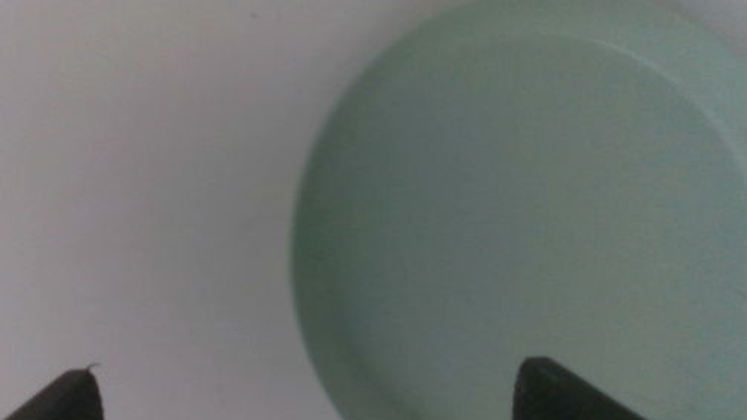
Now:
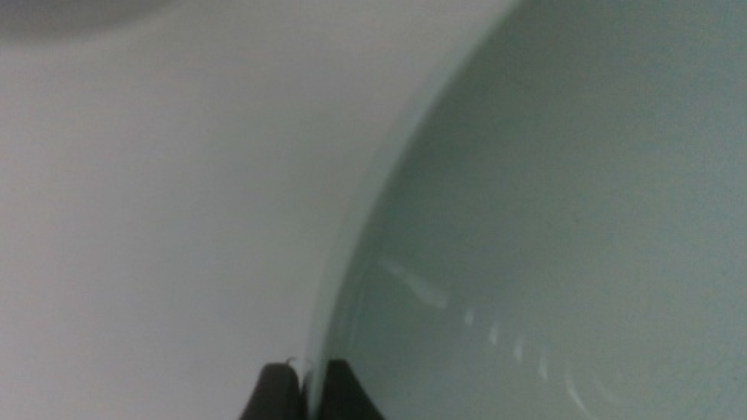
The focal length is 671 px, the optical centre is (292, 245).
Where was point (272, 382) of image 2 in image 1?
on the gripper
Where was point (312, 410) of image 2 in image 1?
on the gripper
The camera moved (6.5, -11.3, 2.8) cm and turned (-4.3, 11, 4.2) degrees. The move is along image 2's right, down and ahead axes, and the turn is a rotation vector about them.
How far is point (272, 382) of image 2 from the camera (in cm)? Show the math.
In image 1: it moves with the camera, so can't triangulate
Estimated depth ≈ 10.7 cm
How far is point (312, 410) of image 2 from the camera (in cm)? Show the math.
In image 1: it moves with the camera, so can't triangulate
Estimated depth ≈ 11.0 cm
